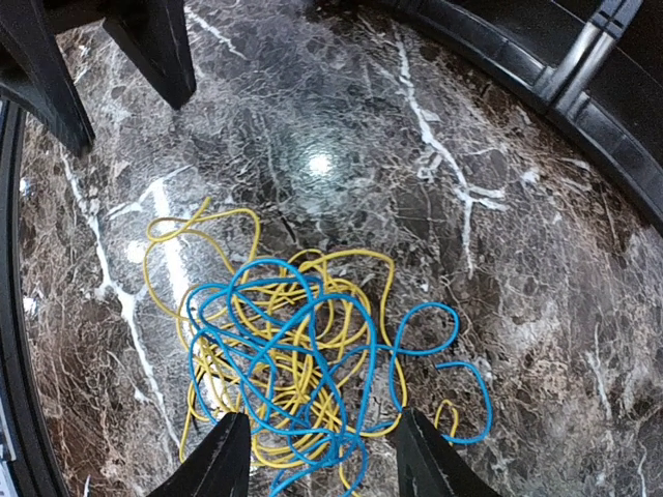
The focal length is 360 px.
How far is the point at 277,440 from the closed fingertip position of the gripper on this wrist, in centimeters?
9.6

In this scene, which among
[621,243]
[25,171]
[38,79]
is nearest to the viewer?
[38,79]

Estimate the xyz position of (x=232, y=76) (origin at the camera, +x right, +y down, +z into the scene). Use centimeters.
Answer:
(-6.7, -12.9, 23.8)

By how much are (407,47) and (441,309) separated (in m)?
0.186

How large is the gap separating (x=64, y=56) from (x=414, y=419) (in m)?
0.462

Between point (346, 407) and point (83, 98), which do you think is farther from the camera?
point (83, 98)

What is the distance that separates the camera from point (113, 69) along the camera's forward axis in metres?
0.264

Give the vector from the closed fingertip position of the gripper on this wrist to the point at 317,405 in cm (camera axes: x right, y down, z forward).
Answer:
(-0.3, 2.7, 7.5)

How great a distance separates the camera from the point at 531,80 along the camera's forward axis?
0.169 m

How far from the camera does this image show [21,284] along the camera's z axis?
0.218 meters

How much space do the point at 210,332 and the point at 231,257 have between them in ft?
0.147

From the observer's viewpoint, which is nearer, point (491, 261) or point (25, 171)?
point (491, 261)

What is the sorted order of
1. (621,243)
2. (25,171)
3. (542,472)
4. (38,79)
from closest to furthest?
(38,79) < (542,472) < (621,243) < (25,171)

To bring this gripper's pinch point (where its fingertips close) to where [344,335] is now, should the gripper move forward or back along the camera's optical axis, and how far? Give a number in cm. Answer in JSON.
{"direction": "forward", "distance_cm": 8.7}

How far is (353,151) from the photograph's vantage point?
8.22 inches

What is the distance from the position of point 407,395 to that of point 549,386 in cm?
8.3

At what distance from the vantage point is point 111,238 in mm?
215

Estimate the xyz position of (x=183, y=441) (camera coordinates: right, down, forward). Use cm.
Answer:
(-8.0, 11.2, 17.6)

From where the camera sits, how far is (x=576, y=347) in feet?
0.533

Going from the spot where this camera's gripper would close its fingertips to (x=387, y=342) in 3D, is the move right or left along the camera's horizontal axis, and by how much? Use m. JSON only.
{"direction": "right", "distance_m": 0.033}

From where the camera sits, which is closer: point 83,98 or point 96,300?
point 96,300

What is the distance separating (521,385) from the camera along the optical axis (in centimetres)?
16.3

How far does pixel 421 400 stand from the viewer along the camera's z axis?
0.169 meters

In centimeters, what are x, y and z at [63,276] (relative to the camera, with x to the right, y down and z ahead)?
(-19.0, 2.0, 21.3)

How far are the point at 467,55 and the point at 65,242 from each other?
31.3cm

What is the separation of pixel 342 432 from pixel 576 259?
16.7 cm

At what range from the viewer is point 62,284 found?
0.212 meters
